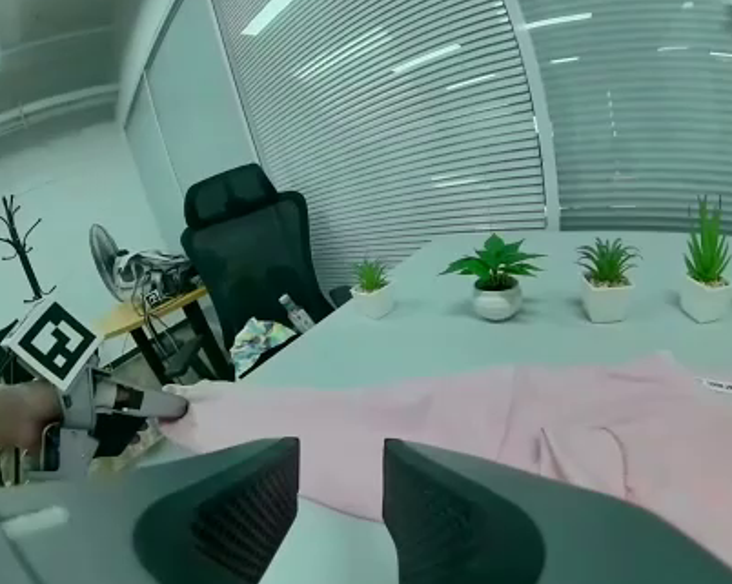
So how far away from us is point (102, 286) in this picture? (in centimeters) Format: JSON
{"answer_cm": 208.9}
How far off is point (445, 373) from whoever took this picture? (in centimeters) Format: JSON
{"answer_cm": 26.5}
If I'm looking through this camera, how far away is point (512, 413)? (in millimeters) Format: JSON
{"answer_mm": 197}
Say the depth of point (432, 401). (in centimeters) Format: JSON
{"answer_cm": 23.4}
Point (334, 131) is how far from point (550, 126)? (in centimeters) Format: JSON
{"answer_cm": 66.2}
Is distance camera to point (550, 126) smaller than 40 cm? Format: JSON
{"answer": false}
